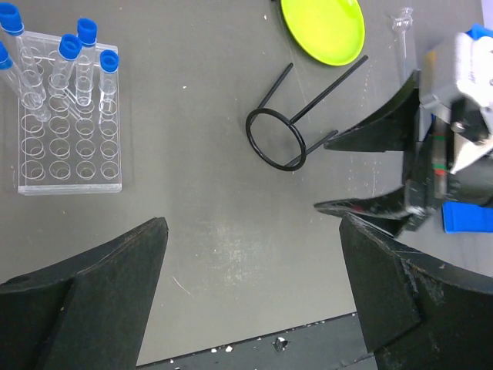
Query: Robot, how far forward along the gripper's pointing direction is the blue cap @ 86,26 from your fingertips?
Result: Approximately 14.5 centimeters.
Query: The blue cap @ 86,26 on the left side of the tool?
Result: Yes.
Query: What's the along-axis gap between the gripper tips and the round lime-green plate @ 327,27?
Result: Approximately 38.2 centimeters.
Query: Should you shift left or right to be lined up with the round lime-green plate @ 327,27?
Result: Right.
